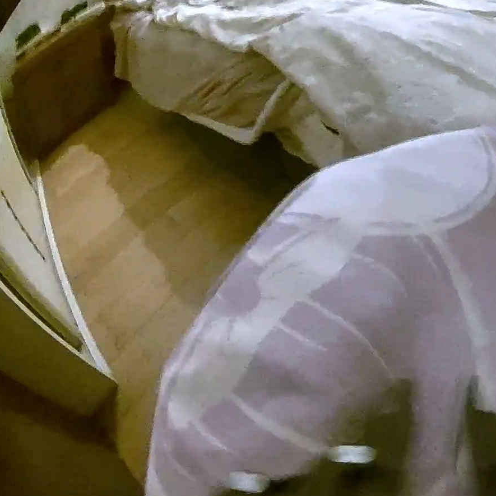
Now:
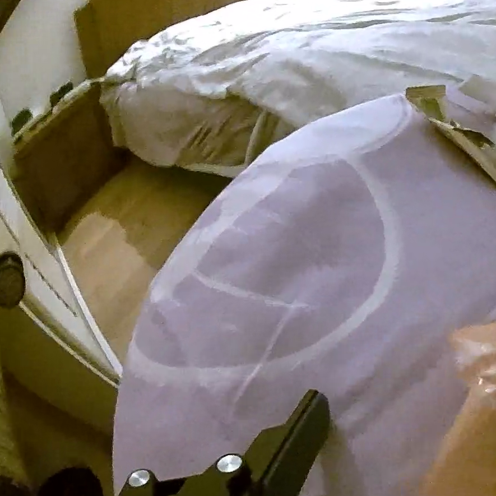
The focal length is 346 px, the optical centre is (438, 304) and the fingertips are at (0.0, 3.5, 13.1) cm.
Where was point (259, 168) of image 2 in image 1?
[314, 221]
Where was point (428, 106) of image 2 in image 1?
out of view
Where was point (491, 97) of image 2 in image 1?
out of view
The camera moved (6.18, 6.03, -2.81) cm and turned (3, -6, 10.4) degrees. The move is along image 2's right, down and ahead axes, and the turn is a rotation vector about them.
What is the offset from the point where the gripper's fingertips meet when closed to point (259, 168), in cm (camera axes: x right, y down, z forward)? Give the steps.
In image 1: (314, 221)
Lens distortion: too large to triangulate
Depth by eye ≈ 18.1 cm
Right of the camera ≈ -11.0 cm
Down from the camera ≈ -8.4 cm
From the fingertips = (right, down, depth) - fingertips = (-11.0, -8.4, 18.1) - (0.0, 3.5, 13.1) = (-11.0, -11.9, 5.0) cm
Between the fingers? no
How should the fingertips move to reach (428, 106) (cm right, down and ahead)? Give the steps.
In image 1: out of view, so can't triangulate
Depth by eye ≈ 21.8 cm
Right of the camera ≈ -0.7 cm
Down from the camera ≈ -14.1 cm
From the fingertips = (right, down, depth) - fingertips = (-0.7, -14.1, 21.8) - (0.0, 3.5, 13.1) = (-0.7, -17.6, 8.7) cm
Between the fingers? no
